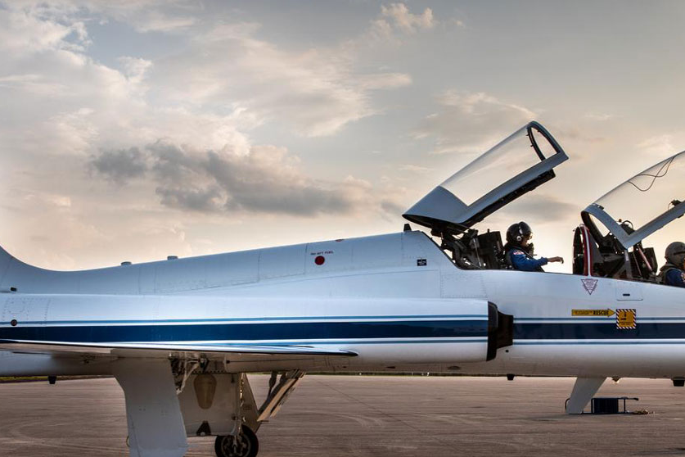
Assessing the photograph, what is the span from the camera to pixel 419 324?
932 cm

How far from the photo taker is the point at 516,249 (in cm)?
1006

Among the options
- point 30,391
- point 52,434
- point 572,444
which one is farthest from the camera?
point 30,391

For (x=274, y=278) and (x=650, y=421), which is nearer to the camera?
(x=274, y=278)

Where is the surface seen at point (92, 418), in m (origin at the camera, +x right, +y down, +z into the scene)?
(-6.10, 4.69, 21.51)

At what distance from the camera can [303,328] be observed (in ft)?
31.6

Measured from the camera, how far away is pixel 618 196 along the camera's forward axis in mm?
10486

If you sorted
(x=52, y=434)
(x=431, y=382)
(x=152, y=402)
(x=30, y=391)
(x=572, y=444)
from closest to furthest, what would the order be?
(x=152, y=402) < (x=572, y=444) < (x=52, y=434) < (x=30, y=391) < (x=431, y=382)

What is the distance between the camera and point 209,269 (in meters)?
10.5

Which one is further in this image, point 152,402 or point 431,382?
point 431,382

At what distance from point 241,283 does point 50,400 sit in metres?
22.1

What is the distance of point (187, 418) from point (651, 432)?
9.82 m

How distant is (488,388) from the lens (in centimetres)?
3838

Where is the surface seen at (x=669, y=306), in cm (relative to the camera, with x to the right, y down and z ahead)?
(383, 91, 952)

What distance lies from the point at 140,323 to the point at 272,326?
153cm

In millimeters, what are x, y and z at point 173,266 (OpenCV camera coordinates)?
(-2055, 478, 10684)

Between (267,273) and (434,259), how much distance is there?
79.3 inches

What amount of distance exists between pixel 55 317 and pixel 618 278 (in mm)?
6584

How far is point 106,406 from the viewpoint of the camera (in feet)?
85.7

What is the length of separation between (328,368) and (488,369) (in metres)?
1.86

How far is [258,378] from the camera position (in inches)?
1876

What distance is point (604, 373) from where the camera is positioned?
376 inches

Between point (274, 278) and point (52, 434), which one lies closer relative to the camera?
point (274, 278)
